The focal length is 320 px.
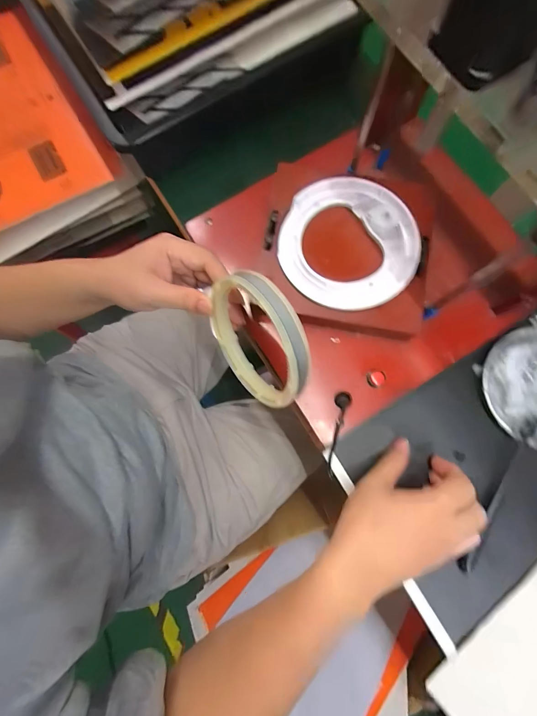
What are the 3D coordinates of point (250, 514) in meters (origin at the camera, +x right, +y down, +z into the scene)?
(-0.030, 0.251, 0.513)

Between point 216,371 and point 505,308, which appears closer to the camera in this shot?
point 505,308

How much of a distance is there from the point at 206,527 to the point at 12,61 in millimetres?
777

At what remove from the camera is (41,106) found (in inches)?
19.19

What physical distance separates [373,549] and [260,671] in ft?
0.412

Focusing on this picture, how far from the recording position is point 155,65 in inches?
12.77

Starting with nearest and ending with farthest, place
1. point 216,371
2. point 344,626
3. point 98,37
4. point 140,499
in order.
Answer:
point 344,626
point 98,37
point 140,499
point 216,371

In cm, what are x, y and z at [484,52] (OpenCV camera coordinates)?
(11.2, -15.9, 16.6)

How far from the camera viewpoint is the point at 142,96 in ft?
1.115

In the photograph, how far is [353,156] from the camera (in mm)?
336

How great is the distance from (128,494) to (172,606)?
408 mm

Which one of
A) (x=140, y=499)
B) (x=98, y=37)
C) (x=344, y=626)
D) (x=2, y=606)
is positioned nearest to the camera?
(x=2, y=606)

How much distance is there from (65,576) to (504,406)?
1.425 ft

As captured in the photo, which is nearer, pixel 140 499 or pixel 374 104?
pixel 374 104

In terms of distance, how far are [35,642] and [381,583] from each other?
24.5 cm

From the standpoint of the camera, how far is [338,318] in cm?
30.4

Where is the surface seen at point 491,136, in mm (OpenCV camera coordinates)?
(117, -116, 169)

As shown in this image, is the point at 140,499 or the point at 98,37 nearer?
the point at 98,37

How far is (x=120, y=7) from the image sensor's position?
27.3cm

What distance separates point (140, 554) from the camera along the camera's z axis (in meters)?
0.410

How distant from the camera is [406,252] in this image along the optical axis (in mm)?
310

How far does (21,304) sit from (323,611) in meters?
0.410

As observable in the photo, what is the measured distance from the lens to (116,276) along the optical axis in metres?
0.307
